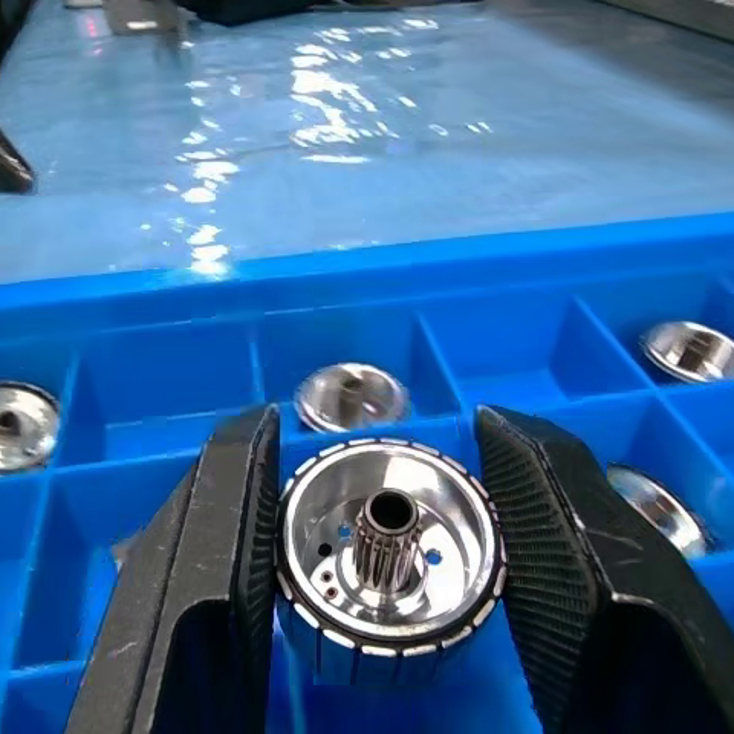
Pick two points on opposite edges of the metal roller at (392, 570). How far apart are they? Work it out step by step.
Actual span ≈ 3.4 cm
Opposite edges: (392, 439), (392, 684)
Span in pixels = 684 − 439 = 245 px
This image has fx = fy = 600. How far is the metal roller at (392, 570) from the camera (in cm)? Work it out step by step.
Depth = focal length × actual span ÷ span in pixels = 600 × 3.4 ÷ 245 = 8.3 cm
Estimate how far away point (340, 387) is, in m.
0.171
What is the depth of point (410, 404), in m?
0.186
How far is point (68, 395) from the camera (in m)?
0.163
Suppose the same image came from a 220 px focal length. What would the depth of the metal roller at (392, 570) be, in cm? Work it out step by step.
Depth = focal length × actual span ÷ span in pixels = 220 × 3.4 ÷ 245 = 3.1 cm
